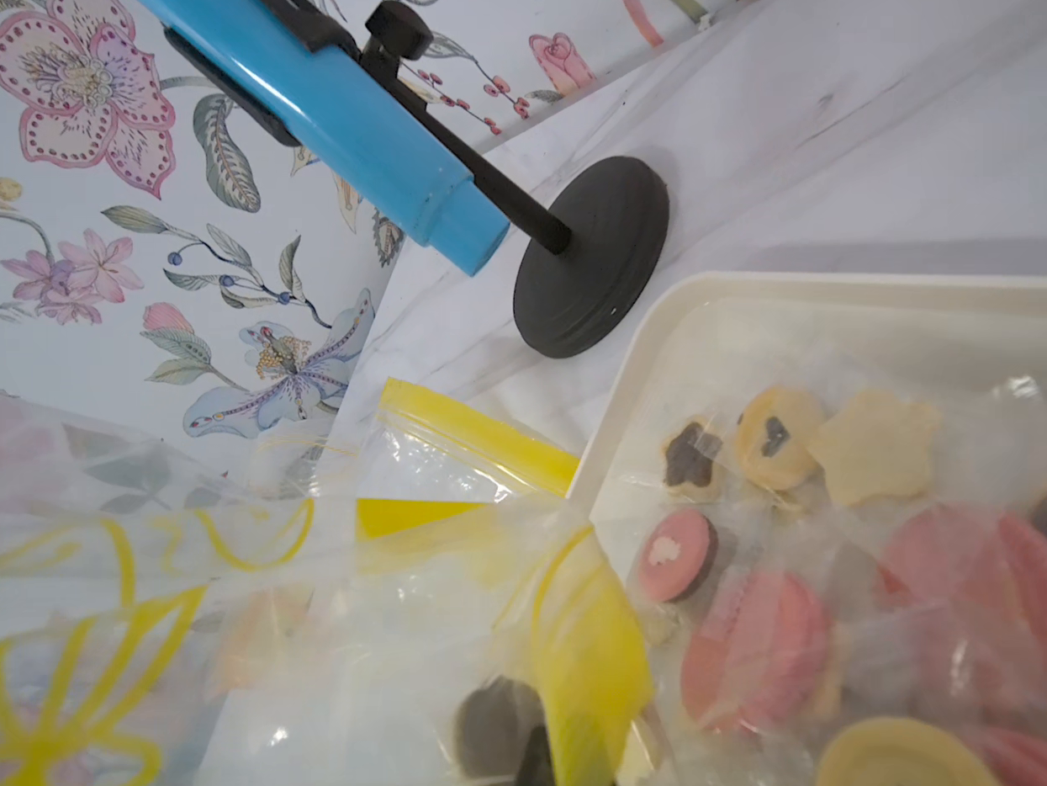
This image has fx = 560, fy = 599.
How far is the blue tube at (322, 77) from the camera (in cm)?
18.1
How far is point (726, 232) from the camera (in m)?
0.246
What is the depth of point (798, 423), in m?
0.180
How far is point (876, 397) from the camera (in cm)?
16.3
